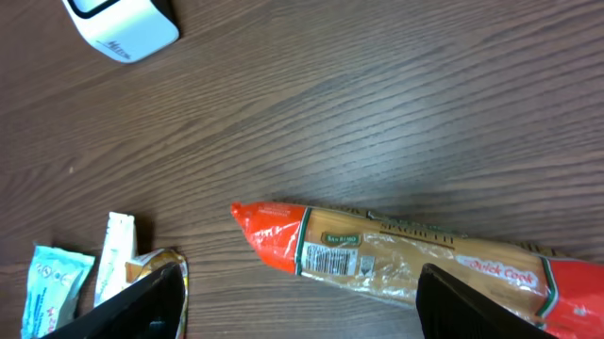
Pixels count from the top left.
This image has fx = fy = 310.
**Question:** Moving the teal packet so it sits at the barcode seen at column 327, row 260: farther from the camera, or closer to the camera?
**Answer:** Closer

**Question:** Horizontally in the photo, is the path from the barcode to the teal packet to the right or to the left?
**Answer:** Left

